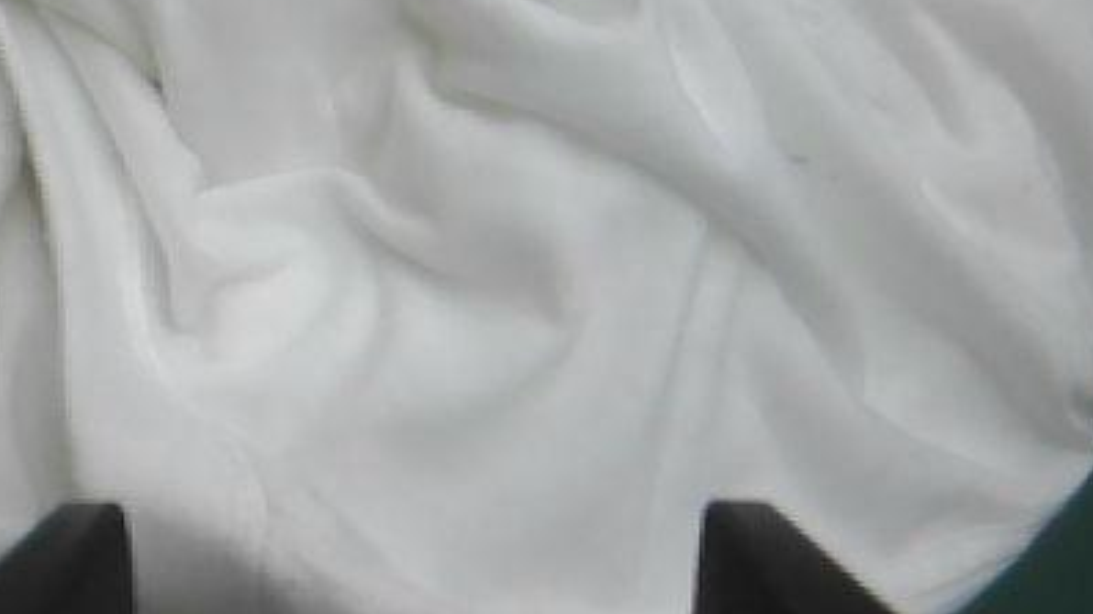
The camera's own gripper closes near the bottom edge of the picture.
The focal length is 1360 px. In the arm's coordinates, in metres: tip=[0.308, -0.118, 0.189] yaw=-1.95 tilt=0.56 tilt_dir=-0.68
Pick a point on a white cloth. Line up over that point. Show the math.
White cloth: pixel (334, 246)
Going straight down, the gripper lands at: (302, 542)
Offset right in the picture ≈ 0.007 m
Offset up in the picture ≈ 0.051 m
Picture right, in the arm's axes = (cos(yaw), sin(yaw)) = (cos(-1.95), sin(-1.95)) = (-0.370, -0.929)
Picture up, in the arm's axes = (-sin(yaw), cos(yaw)) = (0.929, -0.370)
Move = offset right × picture right + offset up × picture up = 0.007 × (-0.370, -0.929) + 0.051 × (0.929, -0.370) = (0.045, -0.025) m
Target = tip + move = (0.308, -0.118) + (0.045, -0.025) = (0.353, -0.143) m
Distance to move = √(0.045² + (-0.025)²) = 0.051 m
Lined up already (within 0.02 m)? 0.051 ≥ 0.02, so no
